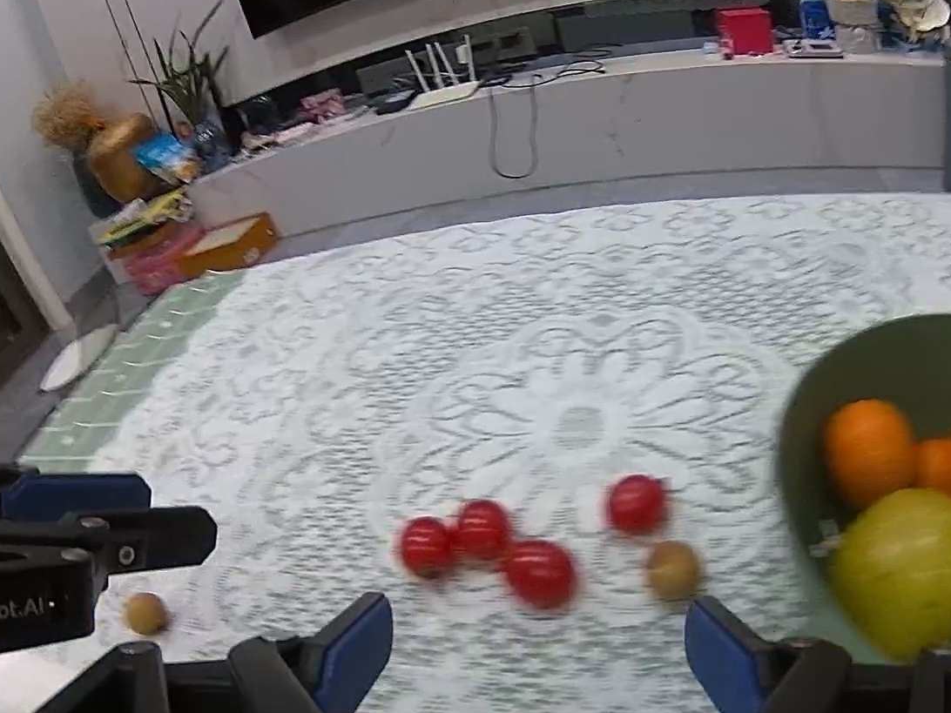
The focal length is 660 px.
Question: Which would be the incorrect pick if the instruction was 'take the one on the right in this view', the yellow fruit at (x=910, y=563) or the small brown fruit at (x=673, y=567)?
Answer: the small brown fruit

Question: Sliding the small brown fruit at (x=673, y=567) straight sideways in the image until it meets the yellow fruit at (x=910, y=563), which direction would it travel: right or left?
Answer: right

